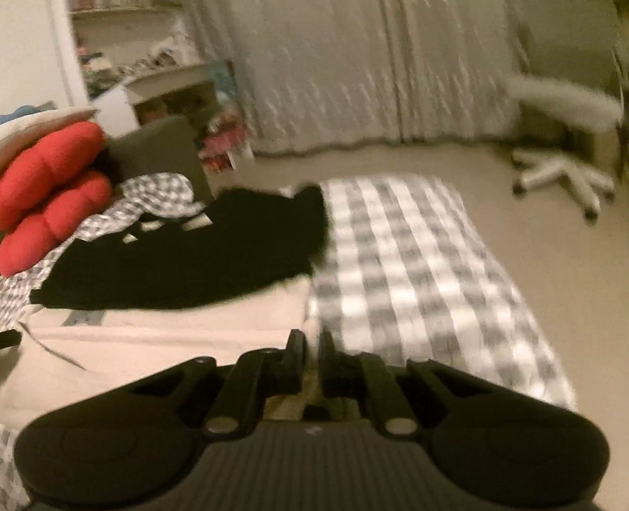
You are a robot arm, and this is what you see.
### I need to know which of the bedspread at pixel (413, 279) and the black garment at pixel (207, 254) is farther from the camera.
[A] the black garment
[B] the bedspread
A

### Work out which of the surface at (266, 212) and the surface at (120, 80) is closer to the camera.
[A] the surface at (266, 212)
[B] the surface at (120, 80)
A

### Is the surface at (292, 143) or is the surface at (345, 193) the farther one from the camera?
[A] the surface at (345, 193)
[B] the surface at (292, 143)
B

